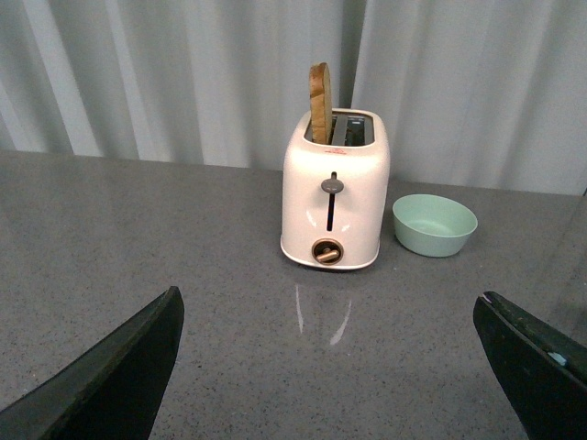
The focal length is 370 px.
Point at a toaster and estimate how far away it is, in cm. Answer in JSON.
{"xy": [335, 182], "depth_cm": 38.8}
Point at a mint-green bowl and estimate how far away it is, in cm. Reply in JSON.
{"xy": [435, 225], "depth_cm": 57.8}
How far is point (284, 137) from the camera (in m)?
0.72
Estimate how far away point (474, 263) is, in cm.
50.5
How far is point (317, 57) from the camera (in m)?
0.62
